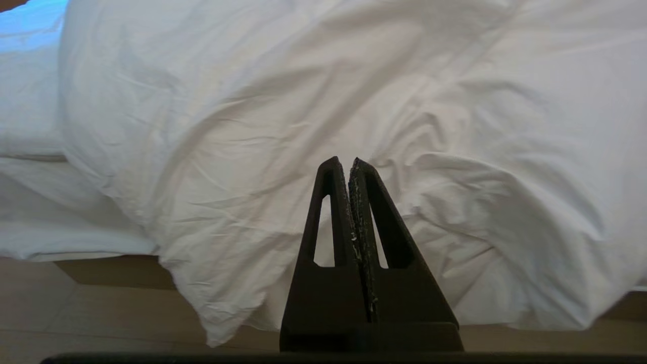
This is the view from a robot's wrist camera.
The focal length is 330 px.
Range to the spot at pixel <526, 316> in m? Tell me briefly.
0.405 meters.
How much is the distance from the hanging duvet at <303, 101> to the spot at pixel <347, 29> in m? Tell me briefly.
roughly 0.089 meters
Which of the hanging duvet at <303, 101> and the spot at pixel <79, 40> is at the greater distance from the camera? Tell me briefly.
I'd go with the spot at pixel <79, 40>.
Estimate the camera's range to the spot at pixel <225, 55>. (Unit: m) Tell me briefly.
Depth: 0.374 meters.
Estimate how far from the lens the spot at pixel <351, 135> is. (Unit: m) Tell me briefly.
Around 0.376 meters.
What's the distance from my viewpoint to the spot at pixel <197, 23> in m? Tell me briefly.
Maybe 0.420 meters.
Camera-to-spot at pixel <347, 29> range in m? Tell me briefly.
Looks like 0.346 meters.
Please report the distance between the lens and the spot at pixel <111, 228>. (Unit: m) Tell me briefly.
About 0.560 meters.
